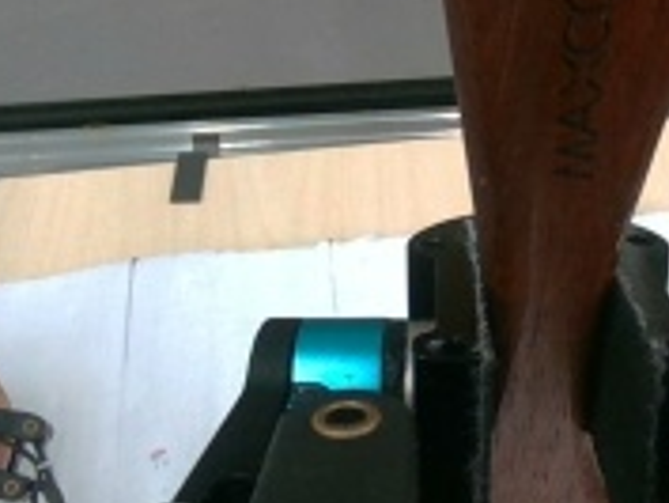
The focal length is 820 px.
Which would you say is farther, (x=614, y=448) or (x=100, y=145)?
(x=100, y=145)

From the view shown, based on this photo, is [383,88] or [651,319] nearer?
[651,319]

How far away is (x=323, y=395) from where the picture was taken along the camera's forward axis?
0.07 meters

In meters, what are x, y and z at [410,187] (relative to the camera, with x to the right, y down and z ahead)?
(0.055, -0.045, 0.575)

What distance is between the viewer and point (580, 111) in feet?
0.22

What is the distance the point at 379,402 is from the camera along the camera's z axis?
71 mm

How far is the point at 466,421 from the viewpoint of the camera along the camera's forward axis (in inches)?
3.09

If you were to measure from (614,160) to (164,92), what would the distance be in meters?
1.56

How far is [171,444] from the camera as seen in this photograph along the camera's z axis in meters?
0.46

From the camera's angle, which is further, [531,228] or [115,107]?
[115,107]

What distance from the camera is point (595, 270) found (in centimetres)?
8.3

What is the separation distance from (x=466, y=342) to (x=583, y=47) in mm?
31

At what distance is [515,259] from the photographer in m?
0.08

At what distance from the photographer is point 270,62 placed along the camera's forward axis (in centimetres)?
160.1

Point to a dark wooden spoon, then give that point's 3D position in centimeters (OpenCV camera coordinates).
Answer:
(580, 88), at (2.0, -1.3, 6.6)

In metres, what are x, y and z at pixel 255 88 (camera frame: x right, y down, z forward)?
(-0.141, -0.301, 1.561)

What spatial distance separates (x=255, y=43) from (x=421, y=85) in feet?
1.17

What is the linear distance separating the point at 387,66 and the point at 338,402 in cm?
154.6
